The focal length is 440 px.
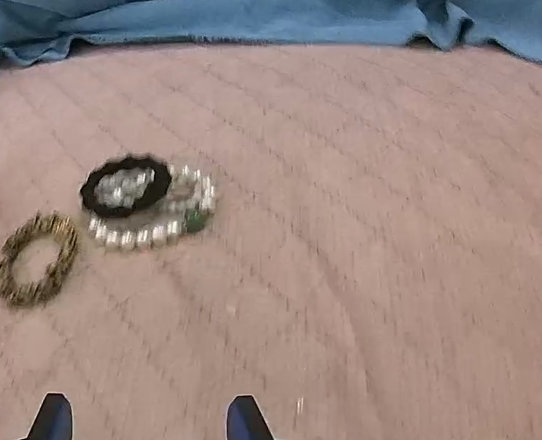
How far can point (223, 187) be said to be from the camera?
0.855 ft

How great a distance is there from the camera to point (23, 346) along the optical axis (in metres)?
0.191

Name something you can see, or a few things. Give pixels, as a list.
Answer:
- gold-brown beaded bracelet [37, 261]

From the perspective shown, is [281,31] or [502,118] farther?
[281,31]

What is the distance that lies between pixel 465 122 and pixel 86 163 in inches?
10.91

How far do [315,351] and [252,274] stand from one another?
52 mm

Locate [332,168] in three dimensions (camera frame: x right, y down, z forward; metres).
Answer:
(0.038, -0.032, 0.266)

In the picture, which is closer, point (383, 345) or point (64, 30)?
point (383, 345)

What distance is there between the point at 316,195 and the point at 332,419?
12.7 centimetres

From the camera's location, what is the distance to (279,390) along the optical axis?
17.5 cm

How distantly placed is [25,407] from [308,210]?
181 mm

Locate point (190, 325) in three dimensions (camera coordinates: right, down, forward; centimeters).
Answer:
(-3.7, 4.9, 19.8)

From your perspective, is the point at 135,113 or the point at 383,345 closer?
the point at 383,345

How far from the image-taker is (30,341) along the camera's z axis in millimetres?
193

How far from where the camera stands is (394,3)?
0.411 metres

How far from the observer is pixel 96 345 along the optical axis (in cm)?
19.1

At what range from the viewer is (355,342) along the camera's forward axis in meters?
0.189

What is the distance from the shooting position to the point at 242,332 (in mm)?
194
